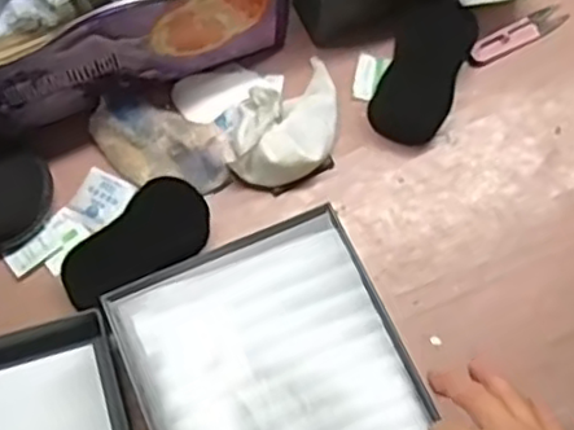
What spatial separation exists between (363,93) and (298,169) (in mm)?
107

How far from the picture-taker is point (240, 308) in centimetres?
54.6

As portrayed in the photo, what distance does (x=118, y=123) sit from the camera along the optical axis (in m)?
0.66

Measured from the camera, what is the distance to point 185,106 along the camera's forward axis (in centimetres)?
69.9

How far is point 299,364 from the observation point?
53.9cm

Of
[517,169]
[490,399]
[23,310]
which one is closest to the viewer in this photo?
[490,399]

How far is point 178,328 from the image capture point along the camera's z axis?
0.54m

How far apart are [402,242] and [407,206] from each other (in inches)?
1.27

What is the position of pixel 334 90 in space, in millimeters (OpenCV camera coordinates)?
(41, -108, 696)

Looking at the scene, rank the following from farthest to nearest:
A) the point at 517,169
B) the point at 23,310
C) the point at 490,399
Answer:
the point at 517,169, the point at 23,310, the point at 490,399

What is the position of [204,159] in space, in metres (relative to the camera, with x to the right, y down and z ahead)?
(-0.069, -0.046, 0.664)

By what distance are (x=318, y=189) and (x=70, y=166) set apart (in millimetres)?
213

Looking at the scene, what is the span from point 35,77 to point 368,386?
337mm

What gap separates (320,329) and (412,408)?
0.08 m

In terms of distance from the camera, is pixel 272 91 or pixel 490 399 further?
pixel 272 91

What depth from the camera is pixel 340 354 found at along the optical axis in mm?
542

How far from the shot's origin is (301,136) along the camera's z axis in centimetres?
65.5

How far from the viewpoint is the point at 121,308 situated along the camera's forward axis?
21.55 inches

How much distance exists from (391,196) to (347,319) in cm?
15.8

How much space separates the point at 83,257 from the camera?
61.4cm

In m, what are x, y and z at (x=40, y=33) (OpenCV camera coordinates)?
(-0.174, -0.129, 0.557)

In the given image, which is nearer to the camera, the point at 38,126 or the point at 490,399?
the point at 490,399
